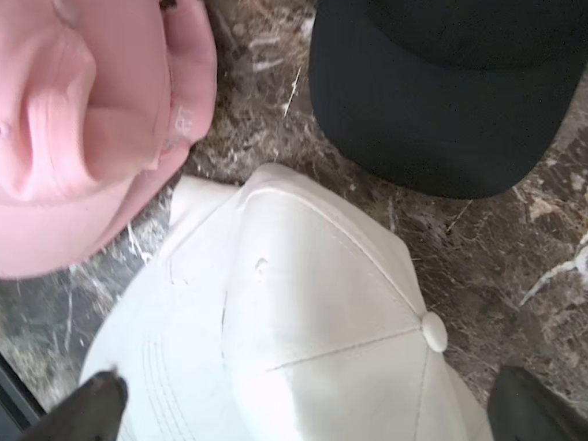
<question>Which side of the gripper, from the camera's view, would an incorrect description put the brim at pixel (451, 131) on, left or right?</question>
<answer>left</answer>
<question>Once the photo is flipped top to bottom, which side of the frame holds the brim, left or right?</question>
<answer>right</answer>
